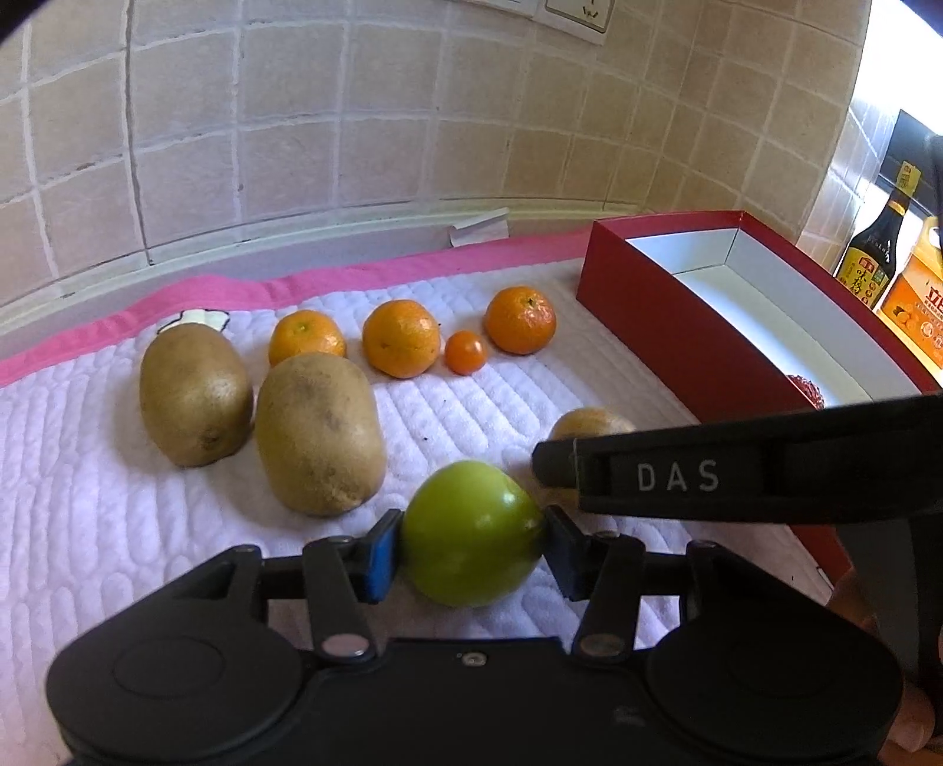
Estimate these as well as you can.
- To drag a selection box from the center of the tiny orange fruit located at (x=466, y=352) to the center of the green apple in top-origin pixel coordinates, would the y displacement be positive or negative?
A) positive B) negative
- A)
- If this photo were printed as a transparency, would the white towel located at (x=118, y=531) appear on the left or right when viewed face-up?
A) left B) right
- A)
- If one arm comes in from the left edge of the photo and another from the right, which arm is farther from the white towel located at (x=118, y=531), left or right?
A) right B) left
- A)
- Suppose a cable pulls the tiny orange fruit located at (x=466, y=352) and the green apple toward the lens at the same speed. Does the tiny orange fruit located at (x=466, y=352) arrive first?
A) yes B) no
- B)
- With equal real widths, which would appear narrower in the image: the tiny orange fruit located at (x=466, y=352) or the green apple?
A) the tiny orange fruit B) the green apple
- A)
